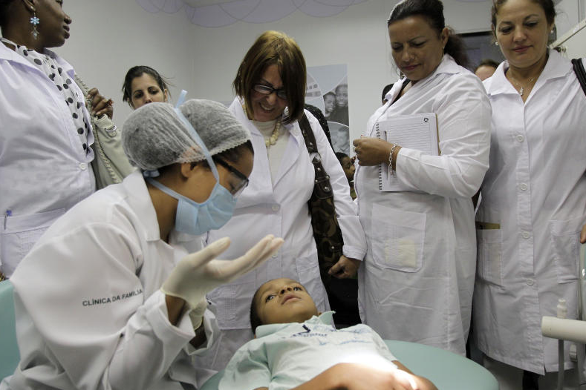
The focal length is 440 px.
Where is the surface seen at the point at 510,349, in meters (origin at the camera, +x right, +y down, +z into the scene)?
(0.85, 0.61, 1.73)

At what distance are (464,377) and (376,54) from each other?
4261 mm

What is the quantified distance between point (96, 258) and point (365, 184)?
3.94 ft

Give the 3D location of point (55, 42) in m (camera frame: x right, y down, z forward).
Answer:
(-1.03, -0.66, 1.89)

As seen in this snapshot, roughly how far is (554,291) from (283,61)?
136 cm

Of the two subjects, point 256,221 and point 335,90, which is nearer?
point 256,221

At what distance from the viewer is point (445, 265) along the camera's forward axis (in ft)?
5.51

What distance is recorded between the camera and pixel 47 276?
0.91 meters

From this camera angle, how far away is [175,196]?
1.13 m

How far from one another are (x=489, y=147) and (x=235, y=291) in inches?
44.2

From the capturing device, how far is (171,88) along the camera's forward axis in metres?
5.16

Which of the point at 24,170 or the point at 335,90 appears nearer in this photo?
the point at 24,170

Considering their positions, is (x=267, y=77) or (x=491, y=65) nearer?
(x=267, y=77)

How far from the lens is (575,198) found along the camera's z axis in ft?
5.45

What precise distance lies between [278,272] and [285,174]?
1.29ft

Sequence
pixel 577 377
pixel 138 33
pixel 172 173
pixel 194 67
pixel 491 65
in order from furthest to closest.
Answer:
1. pixel 194 67
2. pixel 138 33
3. pixel 491 65
4. pixel 577 377
5. pixel 172 173

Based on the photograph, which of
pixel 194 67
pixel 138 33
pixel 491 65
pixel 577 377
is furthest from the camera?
pixel 194 67

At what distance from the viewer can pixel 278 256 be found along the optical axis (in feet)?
5.61

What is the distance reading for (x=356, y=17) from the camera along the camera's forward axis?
4.89 meters

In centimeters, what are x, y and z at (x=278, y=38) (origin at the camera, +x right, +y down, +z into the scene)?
(-6, -63, 175)

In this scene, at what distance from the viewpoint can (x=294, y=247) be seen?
174 centimetres

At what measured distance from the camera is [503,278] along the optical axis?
1739 millimetres

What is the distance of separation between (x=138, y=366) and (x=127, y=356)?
32 millimetres
